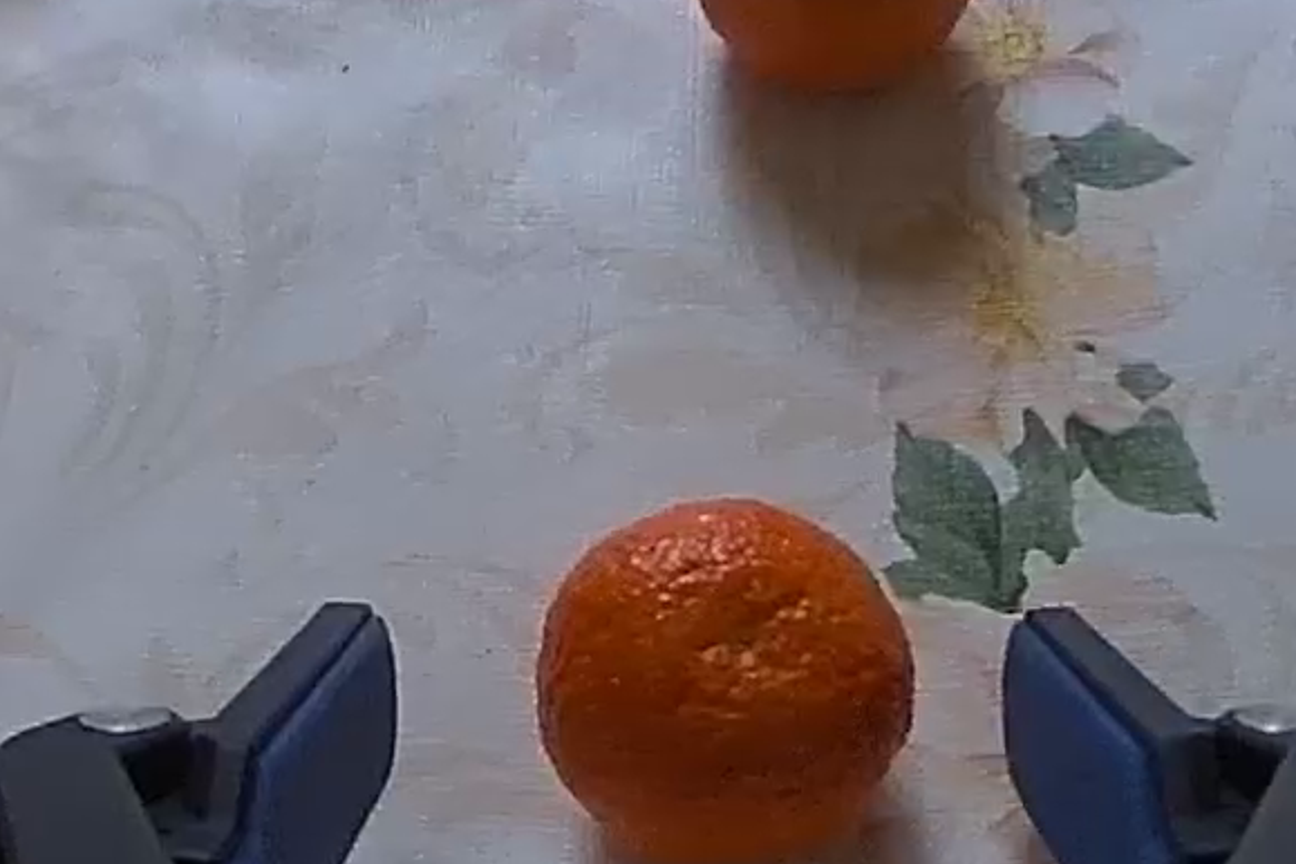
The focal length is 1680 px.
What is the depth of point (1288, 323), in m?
0.188
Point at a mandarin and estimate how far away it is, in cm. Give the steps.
Pixel: (724, 679)
Edge pixels: (536, 686), (916, 686)
Size in pixels = 916 - 536 = 380 px
True size ≈ 3.5 cm
Depth = focal length × true size / size in pixels = 1680 × 3.5 / 380 = 15.5 cm
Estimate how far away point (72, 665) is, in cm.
17.2
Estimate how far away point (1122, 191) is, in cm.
20.3
